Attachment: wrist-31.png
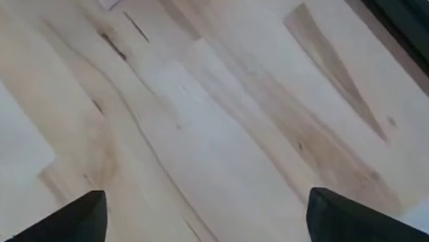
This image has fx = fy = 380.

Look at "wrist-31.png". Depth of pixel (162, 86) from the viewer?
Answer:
Looks like 265 mm.
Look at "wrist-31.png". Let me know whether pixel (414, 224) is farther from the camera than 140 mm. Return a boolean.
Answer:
True
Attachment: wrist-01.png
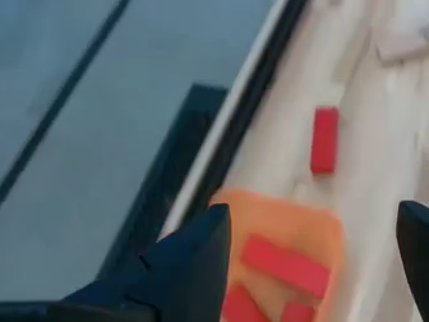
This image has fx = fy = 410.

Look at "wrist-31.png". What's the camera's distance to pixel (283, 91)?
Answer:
The camera is 265 mm from pixel (283, 91).
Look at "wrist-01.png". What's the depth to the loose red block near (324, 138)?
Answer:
Approximately 432 mm.
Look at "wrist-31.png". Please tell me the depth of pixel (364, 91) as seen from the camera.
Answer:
265 mm or so.
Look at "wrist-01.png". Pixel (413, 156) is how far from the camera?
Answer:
I'd say 401 mm.
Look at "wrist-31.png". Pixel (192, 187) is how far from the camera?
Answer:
258 mm or so.
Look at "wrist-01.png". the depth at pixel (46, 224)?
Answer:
1644 mm, roughly.
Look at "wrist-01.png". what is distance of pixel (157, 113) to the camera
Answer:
It's 1699 mm away.
